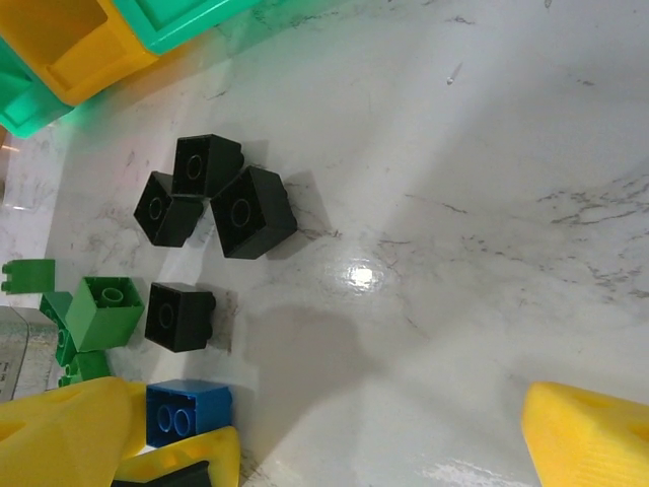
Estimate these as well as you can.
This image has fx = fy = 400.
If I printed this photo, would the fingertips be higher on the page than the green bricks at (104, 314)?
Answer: No.
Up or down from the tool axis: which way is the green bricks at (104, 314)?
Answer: For pointing at the green bricks at (104, 314), the required vertical shift in the end effector's frame is down.
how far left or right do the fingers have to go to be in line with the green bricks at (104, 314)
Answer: The sideways correction needed to align the end effector with the green bricks at (104, 314) is 14.1 centimetres left.
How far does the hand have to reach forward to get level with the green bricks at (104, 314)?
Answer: The axial distance from the jaws to the green bricks at (104, 314) is 13.9 centimetres.
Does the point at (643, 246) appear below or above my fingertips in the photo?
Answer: In the photo, the point at (643, 246) is above the fingertips.
